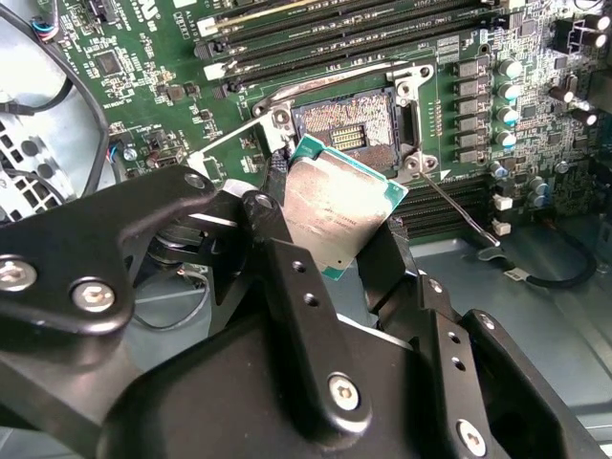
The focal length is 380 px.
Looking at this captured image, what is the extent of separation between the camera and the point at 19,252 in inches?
2.45

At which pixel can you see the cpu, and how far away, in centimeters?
(335, 203), 14.3 centimeters

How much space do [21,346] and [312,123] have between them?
7.43 inches

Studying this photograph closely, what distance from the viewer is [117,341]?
0.063 m

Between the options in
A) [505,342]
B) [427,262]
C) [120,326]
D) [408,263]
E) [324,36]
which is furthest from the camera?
[427,262]

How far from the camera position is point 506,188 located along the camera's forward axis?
22.8 centimetres

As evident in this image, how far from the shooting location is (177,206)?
0.311 ft

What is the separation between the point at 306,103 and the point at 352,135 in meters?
0.033

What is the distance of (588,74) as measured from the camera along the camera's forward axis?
207mm

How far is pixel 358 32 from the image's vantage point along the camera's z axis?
0.195m

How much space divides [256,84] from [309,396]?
186mm

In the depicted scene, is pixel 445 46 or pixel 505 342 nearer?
pixel 505 342

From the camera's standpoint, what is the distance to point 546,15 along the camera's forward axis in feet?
0.629

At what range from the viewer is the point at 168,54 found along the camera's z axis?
7.99 inches

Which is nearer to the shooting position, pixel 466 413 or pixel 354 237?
pixel 466 413

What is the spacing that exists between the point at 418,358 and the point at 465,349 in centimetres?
1.2

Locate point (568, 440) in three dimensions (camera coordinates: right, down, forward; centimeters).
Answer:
(5.6, 4.5, 8.0)

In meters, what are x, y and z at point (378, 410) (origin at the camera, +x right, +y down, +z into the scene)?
(0.014, 0.035, 0.072)
